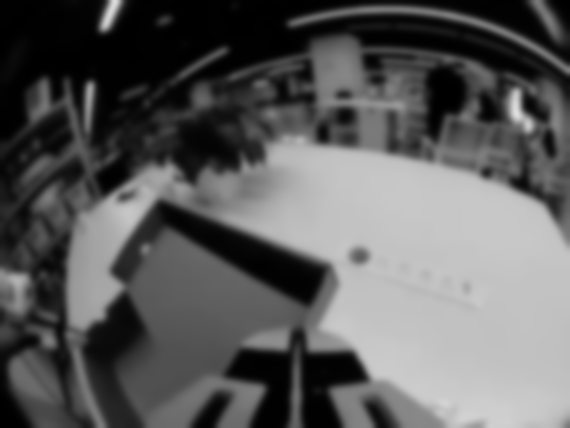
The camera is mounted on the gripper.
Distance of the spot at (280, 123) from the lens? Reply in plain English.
The camera sees the spot at (280, 123) at a depth of 5.03 meters.

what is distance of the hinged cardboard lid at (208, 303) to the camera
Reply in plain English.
Looking through the camera, the hinged cardboard lid at (208, 303) is about 0.18 meters away.

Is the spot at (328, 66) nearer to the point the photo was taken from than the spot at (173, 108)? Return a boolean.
True

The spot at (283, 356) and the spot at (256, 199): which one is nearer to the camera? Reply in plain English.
Comparing how far the spot at (283, 356) and the spot at (256, 199) are from the camera, the nearer is the spot at (283, 356).

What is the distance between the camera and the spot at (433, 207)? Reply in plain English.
The distance from the camera to the spot at (433, 207) is 0.44 meters.

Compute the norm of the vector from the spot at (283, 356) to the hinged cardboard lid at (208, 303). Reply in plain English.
As the crow flies, the spot at (283, 356) to the hinged cardboard lid at (208, 303) is 0.14 meters.

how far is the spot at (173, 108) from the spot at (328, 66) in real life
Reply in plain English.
The distance separating the spot at (328, 66) and the spot at (173, 108) is roughly 4.41 meters.

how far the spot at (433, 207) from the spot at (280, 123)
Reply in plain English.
Measured point to point, the spot at (433, 207) and the spot at (280, 123) are 5.15 meters apart.

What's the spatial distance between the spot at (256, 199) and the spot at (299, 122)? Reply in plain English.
distance from the spot at (256, 199) to the spot at (299, 122) is roughly 4.56 meters

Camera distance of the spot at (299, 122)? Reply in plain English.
The camera is separated from the spot at (299, 122) by 4.62 meters.

